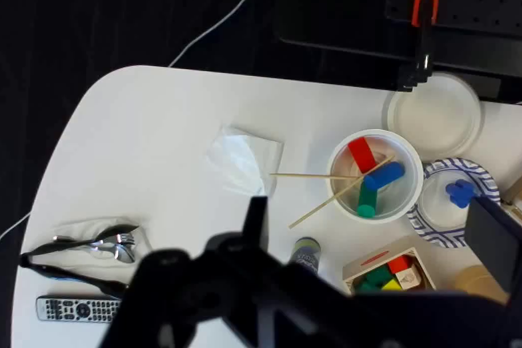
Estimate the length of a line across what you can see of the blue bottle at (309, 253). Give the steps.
Real size ≈ 4.9 cm
Opposite edges: (293, 248), (319, 257)
Size in the image = sqrt((319 - 293)^2 + (257 - 248)^2) = 28 px
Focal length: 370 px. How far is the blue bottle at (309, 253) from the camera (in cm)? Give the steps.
Distance = focal length * real size / size in the image = 370 * 4.9 / 28 = 64.8 cm
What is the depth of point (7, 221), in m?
1.548
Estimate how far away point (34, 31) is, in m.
1.454
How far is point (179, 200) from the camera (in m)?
0.691
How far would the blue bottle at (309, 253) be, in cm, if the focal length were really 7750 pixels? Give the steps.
Distance = focal length * real size / size in the image = 7750 * 4.9 / 28 = 1356.2 cm
